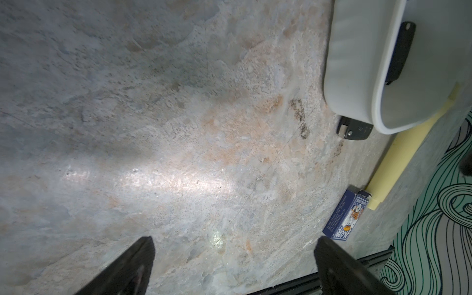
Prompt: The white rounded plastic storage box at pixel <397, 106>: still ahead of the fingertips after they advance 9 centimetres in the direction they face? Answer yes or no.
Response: Yes.

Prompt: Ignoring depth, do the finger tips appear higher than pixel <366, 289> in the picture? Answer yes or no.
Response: Yes.

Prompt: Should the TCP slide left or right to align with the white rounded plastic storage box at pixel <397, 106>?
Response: Right.

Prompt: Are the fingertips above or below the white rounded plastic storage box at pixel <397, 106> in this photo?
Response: Below.

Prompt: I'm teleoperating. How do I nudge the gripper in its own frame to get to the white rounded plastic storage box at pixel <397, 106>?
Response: Right 20.6 centimetres, up 4.1 centimetres, forward 14.5 centimetres.

